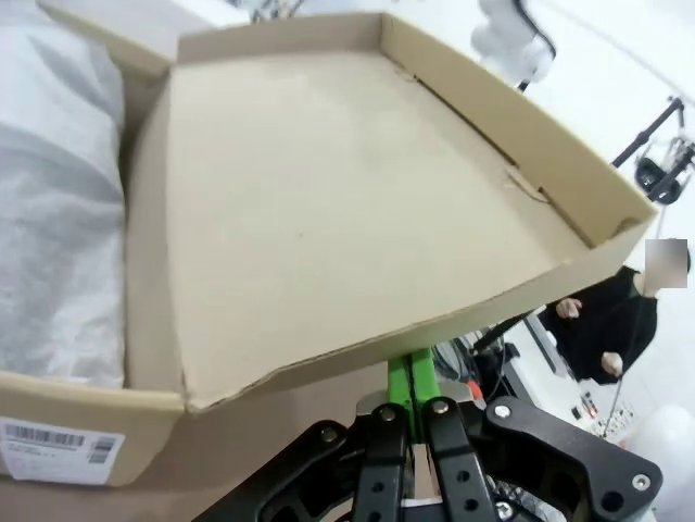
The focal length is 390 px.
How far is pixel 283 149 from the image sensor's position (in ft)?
0.744

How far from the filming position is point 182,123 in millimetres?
240

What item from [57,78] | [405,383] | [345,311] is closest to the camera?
[405,383]

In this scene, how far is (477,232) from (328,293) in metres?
0.080

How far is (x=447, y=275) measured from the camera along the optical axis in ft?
0.539

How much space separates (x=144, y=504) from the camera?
0.588ft

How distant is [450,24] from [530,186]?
278.0cm

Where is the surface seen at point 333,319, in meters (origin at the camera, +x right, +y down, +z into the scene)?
(-0.006, 0.020, 0.149)

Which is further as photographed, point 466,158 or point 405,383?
point 466,158

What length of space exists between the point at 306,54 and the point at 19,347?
1.126 feet

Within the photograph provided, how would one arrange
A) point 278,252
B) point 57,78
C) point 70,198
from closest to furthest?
1. point 278,252
2. point 70,198
3. point 57,78

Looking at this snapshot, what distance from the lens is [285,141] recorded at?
233 mm

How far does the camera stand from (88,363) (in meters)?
0.156

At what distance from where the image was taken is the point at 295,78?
0.301 m

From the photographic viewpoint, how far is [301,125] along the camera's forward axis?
24.7 centimetres

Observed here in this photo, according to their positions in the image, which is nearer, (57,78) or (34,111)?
(34,111)

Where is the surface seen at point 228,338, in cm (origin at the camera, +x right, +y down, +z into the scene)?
(-4.5, 2.7, 14.3)

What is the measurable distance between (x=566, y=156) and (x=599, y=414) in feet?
4.329

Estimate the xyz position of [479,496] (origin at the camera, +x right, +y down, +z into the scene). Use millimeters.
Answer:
(28, 49, 71)

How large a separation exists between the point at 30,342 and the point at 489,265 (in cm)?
21.1

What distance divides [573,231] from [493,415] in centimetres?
14.3

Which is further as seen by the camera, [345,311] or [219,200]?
[219,200]

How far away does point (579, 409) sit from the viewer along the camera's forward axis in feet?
3.413
